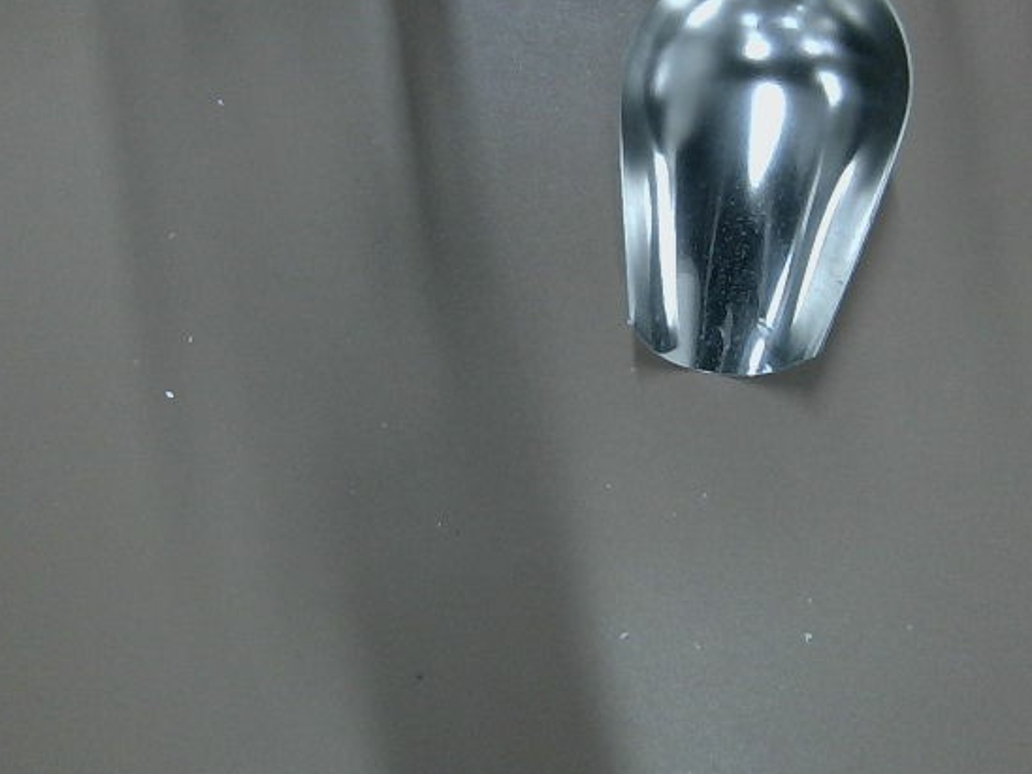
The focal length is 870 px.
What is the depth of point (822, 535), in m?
0.32
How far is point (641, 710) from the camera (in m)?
0.33
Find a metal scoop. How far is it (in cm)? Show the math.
Location: (767, 85)
Edges: (622, 127), (903, 127)
Apparent span = 903 - 622 = 281 px
Actual span ≈ 9.5 cm
Depth = focal length × actual span / apparent span = 870 × 9.5 / 281 = 29.4 cm
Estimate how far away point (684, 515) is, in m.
0.33
